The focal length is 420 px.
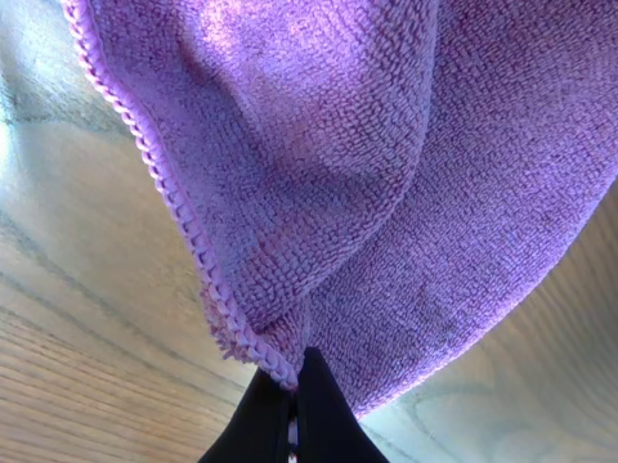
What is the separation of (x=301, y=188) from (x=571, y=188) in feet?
0.32

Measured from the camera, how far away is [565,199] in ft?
0.49

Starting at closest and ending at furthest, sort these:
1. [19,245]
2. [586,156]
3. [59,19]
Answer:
[59,19] → [19,245] → [586,156]

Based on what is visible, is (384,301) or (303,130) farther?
(384,301)

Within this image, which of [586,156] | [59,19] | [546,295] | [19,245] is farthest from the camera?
[546,295]

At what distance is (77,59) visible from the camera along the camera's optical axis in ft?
0.33

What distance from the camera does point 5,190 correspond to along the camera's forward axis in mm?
113

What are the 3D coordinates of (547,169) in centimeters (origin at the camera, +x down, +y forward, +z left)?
(-2.1, 14.5, -8.1)

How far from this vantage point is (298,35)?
0.343 feet

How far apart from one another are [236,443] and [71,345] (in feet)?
0.41

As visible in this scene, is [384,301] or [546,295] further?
[546,295]

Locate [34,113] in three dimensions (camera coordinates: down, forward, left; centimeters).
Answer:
(-3.0, 10.4, 7.1)

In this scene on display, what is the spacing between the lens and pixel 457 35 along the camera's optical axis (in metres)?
0.12

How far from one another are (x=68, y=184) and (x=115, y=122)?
2.4 cm

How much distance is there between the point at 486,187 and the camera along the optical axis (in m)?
0.14

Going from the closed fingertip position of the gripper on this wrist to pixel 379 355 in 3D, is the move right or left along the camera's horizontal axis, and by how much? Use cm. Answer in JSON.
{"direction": "right", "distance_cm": 2.8}

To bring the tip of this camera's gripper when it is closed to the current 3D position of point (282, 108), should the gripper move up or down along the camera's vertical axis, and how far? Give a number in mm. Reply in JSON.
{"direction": "up", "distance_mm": 68}

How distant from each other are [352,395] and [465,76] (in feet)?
0.35

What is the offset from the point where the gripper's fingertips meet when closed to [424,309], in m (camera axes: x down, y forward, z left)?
(-0.008, 0.050, -0.044)

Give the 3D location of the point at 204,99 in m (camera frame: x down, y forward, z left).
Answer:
(-0.035, 0.110, 0.028)

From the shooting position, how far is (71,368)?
0.16 metres

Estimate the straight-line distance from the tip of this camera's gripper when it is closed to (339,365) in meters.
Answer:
0.04

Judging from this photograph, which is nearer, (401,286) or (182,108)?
(182,108)

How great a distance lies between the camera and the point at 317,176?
117mm

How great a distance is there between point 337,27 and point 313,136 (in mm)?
27

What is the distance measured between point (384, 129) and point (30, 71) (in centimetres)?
9.0

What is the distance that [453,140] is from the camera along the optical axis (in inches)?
5.43
